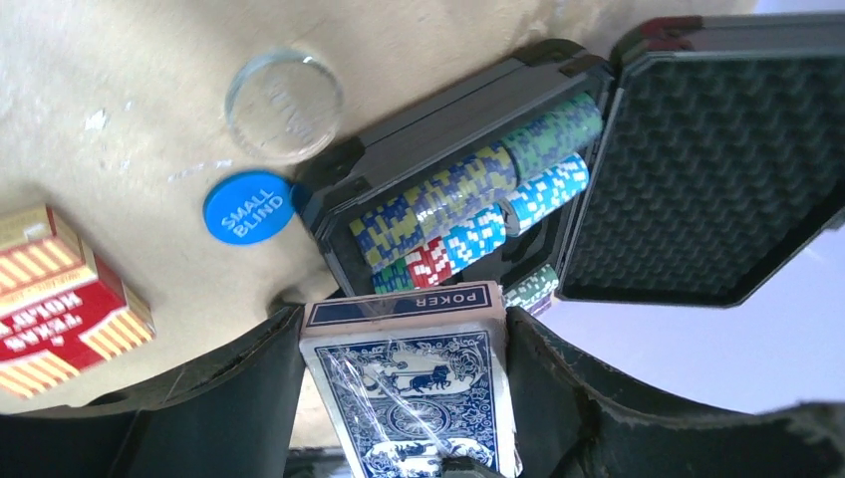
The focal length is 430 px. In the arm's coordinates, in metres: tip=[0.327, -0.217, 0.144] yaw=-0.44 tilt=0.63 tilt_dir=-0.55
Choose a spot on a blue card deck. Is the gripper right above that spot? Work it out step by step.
Blue card deck: at (403, 351)
Going straight down, the gripper lands at: (406, 315)
Gap right in the image ~ -0.010 m
Gap up in the image ~ 0.007 m, ignoring height (the point only appears below the landing spot because of the viewpoint)
Image right, in the arm's axes = (cos(yaw), sin(yaw)) = (cos(-0.44), sin(-0.44)) = (0.905, -0.426)
Image up, in the arm's axes = (-sin(yaw), cos(yaw)) = (0.426, 0.905)
Move = gap right * image right + gap up * image up = -0.010 * (0.905, -0.426) + 0.007 * (0.426, 0.905) = (-0.006, 0.011) m
Target = tip + move = (0.327, -0.217) + (-0.006, 0.011) = (0.321, -0.206) m
Distance to move = sqrt((-0.006)**2 + 0.011**2) = 0.013 m
Lined up (within 0.02 m)? 0.013 < 0.02, so yes
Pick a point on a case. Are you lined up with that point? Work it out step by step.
Case: at (713, 193)
Going straight down, the gripper lands at: (406, 315)
Gap right in the image ~ 0.325 m
Gap up in the image ~ -0.131 m, ignoring height (the point only appears above the landing spot because of the viewpoint)
Image right, in the arm's axes = (cos(yaw), sin(yaw)) = (cos(-0.44), sin(-0.44)) = (0.905, -0.426)
Image up, in the arm's axes = (-sin(yaw), cos(yaw)) = (0.426, 0.905)
Move = gap right * image right + gap up * image up = 0.325 * (0.905, -0.426) + (-0.131) * (0.426, 0.905) = (0.238, -0.257) m
Target = tip + move = (0.327, -0.217) + (0.238, -0.257) = (0.565, -0.474) m
Distance to move = sqrt(0.238**2 + (-0.257)**2) = 0.350 m
Lined up (within 0.02 m)? 0.350 >= 0.02, so no
